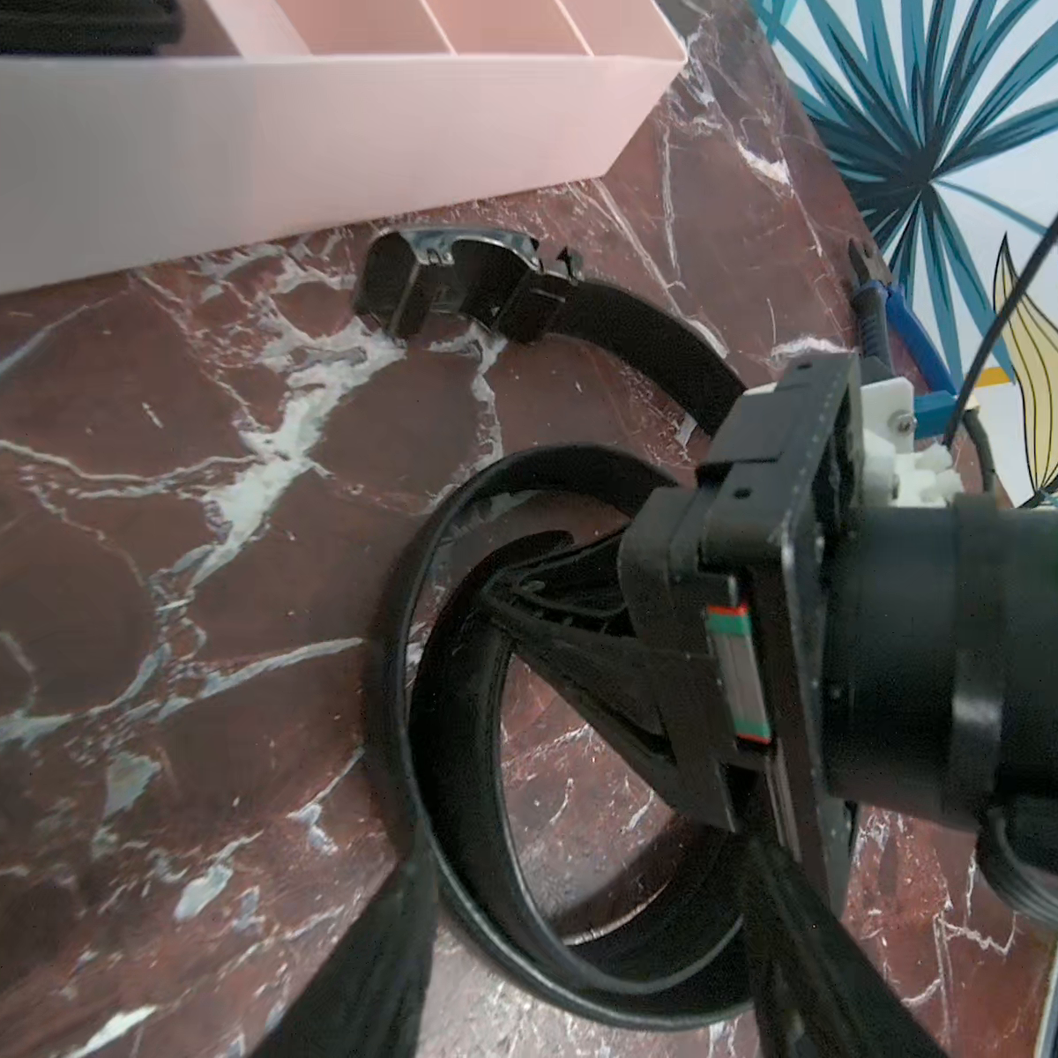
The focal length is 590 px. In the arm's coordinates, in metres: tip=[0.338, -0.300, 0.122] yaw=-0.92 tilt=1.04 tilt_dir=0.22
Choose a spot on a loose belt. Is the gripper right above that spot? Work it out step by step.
Loose belt: at (449, 733)
Spot straight below the gripper: (386, 843)
Gap right in the image ≈ 0.008 m
Gap up in the image ≈ 0.028 m
Image right, in the arm's axes = (cos(yaw), sin(yaw)) = (cos(-0.92), sin(-0.92)) = (0.606, -0.796)
Image up, in the arm's axes = (-sin(yaw), cos(yaw)) = (0.796, 0.606)
Move = gap right * image right + gap up * image up = 0.008 * (0.606, -0.796) + 0.028 * (0.796, 0.606) = (0.027, 0.011) m
New position = tip + move = (0.338, -0.300) + (0.027, 0.011) = (0.365, -0.289) m
Length of the move = sqrt(0.027^2 + 0.011^2) = 0.029 m
Lined up (within 0.02 m)? 0.029 >= 0.02, so no
